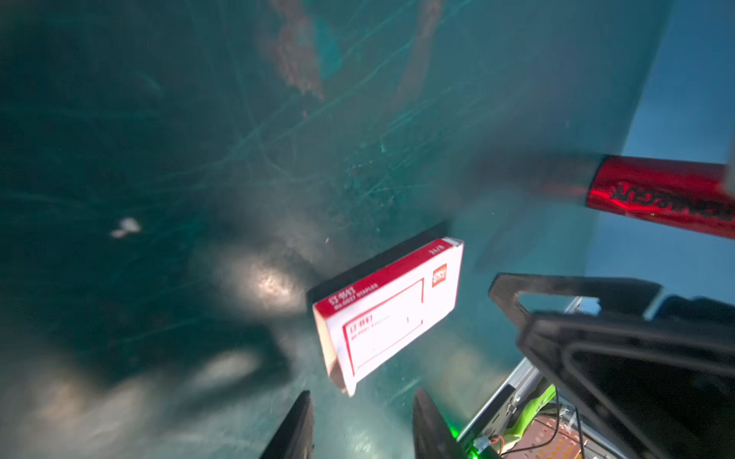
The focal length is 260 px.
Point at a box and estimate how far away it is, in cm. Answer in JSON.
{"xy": [376, 314], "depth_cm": 9.8}
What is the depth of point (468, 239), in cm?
13.9
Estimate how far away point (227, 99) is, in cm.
5.7
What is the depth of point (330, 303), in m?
0.091
